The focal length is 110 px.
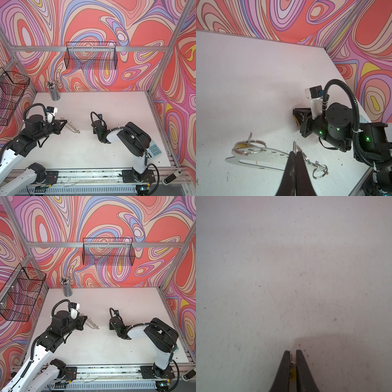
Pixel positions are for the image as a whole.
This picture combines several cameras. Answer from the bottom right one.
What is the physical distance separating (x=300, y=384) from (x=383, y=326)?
96 mm

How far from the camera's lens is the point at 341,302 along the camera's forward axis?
0.398 ft

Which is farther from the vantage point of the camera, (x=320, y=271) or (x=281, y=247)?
(x=281, y=247)

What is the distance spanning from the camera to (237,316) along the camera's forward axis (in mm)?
123

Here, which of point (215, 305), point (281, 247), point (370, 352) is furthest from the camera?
point (281, 247)

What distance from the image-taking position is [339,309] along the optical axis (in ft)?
0.388

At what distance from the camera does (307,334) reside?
4.36 inches

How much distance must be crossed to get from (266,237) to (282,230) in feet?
0.090

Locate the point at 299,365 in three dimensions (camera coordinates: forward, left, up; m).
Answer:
(0.074, -0.004, -0.045)

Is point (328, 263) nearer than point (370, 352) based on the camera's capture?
No

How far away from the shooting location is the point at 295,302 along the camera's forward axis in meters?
0.125

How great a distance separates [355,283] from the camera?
5.04 inches

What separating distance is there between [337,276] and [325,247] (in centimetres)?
4.6

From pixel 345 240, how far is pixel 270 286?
0.122m

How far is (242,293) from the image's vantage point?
0.135m

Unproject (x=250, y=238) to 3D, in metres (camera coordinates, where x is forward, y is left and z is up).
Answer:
(0.173, 0.069, 0.083)

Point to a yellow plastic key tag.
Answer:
(293,373)

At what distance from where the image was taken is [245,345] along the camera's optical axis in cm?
11.1
